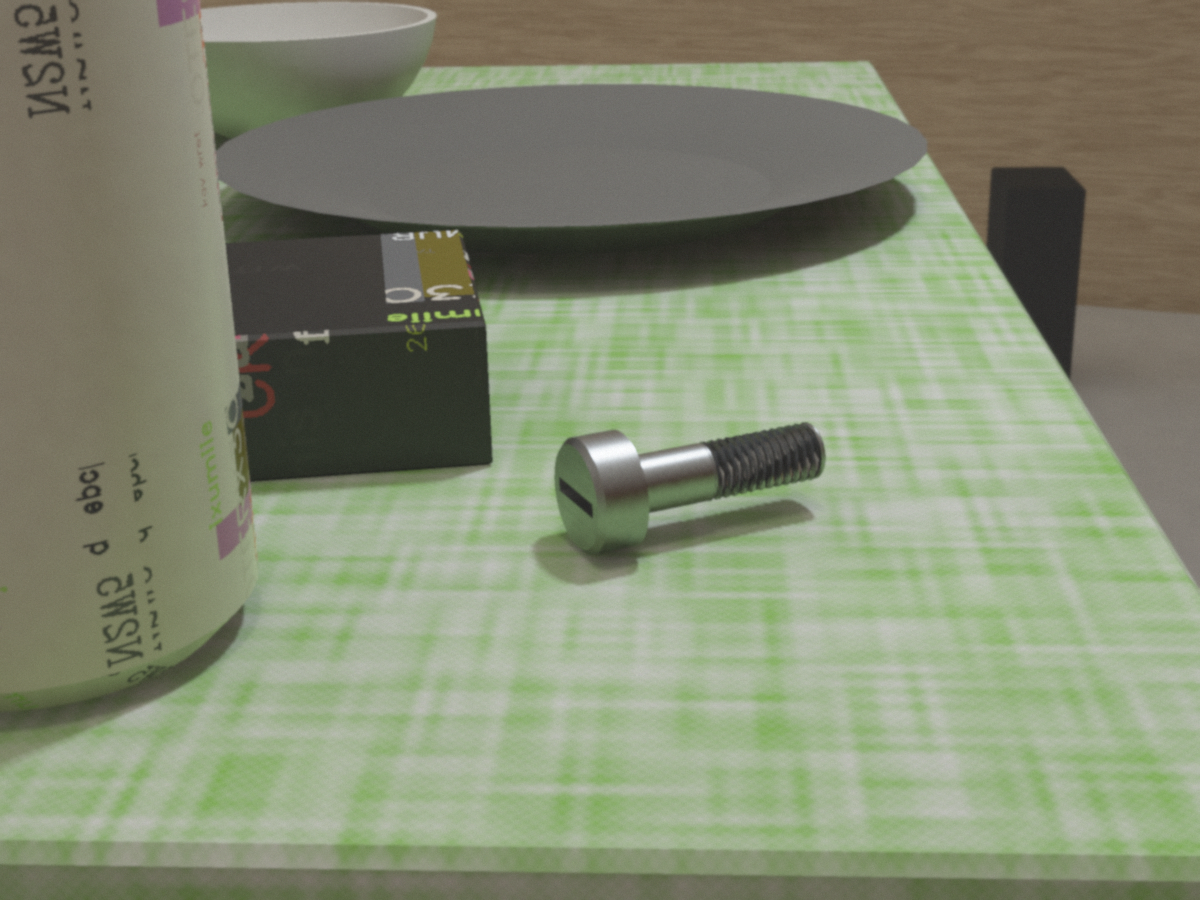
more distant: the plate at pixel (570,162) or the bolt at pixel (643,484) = The plate
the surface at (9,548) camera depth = 21.3 cm
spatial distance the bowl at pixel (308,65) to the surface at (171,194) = 35.8 cm
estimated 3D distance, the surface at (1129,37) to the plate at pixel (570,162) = 270.8 cm
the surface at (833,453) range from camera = 30.8 cm
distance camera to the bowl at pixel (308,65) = 55.7 cm
